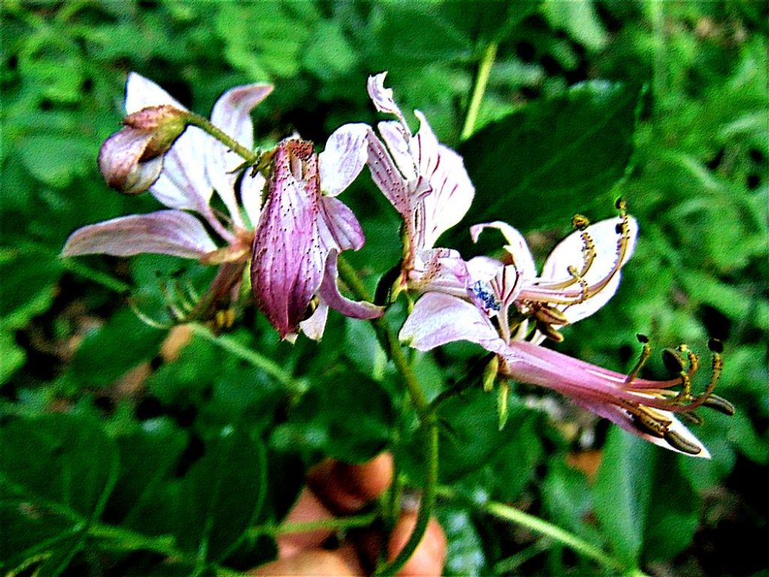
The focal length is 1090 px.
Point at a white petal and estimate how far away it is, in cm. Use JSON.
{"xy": [143, 236], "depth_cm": 16.4}
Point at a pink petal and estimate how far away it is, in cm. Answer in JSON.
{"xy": [289, 238], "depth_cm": 13.7}
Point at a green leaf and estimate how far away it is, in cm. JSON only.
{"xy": [552, 158], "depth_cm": 17.8}
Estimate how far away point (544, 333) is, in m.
0.164
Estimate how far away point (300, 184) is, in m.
0.139
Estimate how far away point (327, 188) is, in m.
0.142
